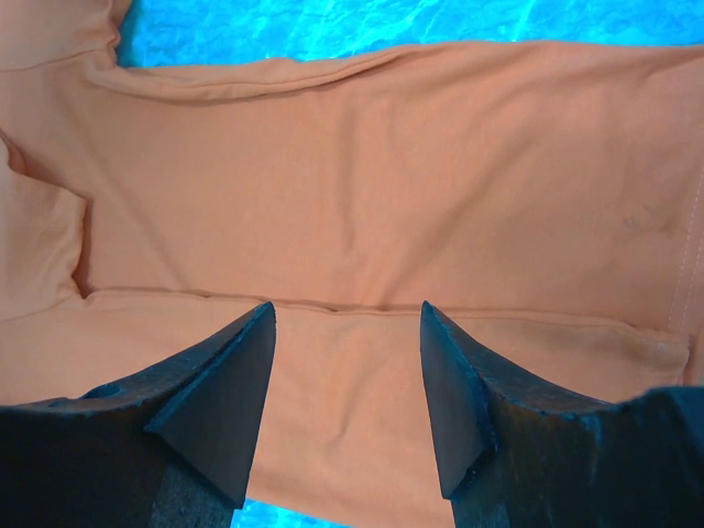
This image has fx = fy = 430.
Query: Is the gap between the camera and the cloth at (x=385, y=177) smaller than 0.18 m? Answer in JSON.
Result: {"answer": false}
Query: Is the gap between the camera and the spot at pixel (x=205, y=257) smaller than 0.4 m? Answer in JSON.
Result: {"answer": true}
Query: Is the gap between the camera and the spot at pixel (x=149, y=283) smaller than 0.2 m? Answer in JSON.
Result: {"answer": false}
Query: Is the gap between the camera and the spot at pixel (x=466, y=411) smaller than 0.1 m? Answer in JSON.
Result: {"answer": true}
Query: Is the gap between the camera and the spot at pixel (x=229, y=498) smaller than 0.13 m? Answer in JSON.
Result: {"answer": true}
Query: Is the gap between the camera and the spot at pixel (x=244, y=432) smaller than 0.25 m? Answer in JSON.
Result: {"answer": true}
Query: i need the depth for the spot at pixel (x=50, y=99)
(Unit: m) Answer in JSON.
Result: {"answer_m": 0.307}
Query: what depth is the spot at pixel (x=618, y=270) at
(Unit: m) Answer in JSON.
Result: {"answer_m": 0.228}
